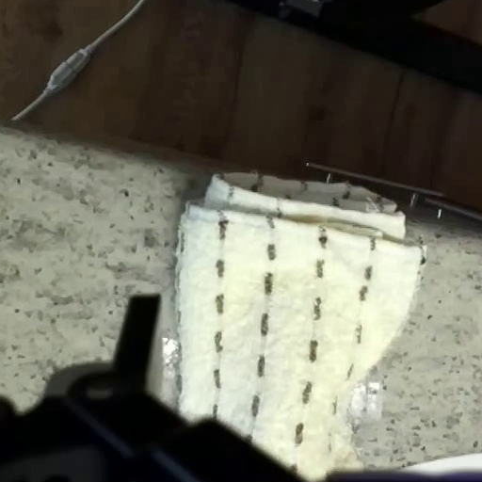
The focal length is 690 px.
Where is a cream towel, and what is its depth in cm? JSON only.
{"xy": [297, 257], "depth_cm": 28.5}
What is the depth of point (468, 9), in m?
1.137
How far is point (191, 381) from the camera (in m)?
0.318
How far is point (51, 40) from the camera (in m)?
1.131
